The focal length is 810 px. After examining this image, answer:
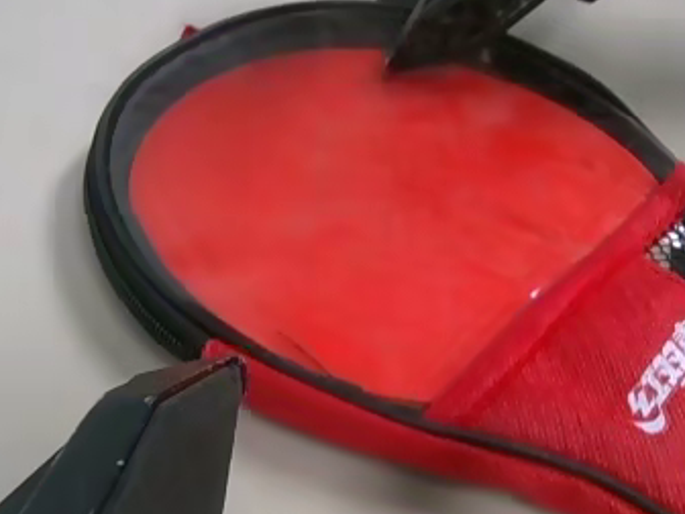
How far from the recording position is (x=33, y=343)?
0.212 meters

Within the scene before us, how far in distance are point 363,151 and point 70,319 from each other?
0.327 ft

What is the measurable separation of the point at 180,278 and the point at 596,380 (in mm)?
109

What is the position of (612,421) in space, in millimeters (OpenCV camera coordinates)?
(65, 40, 188)

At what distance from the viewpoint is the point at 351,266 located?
0.732ft

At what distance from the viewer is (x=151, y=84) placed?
0.266 m

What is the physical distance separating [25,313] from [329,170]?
0.093 m

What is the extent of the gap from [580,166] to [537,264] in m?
0.047

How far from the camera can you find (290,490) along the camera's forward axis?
0.185 metres

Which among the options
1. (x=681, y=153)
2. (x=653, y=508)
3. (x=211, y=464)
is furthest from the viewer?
(x=681, y=153)

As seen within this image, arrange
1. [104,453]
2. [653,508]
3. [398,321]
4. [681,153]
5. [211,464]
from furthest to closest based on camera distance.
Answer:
[681,153] → [398,321] → [653,508] → [211,464] → [104,453]

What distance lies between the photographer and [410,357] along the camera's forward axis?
0.202 m

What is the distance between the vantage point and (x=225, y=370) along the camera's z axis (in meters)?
0.103

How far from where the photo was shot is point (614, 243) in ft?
0.747

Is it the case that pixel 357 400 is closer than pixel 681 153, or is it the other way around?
pixel 357 400

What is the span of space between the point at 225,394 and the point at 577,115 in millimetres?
206

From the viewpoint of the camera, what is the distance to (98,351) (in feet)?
0.685

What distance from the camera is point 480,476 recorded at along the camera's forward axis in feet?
0.584

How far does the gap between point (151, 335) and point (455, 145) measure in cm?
11.4

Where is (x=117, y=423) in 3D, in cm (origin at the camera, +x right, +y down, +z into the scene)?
(-2.1, 1.5, 7.6)

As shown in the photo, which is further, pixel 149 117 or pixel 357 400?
pixel 149 117

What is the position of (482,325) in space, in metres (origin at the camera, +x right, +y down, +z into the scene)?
(0.037, 0.018, 0.210)

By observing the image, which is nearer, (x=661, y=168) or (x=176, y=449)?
(x=176, y=449)
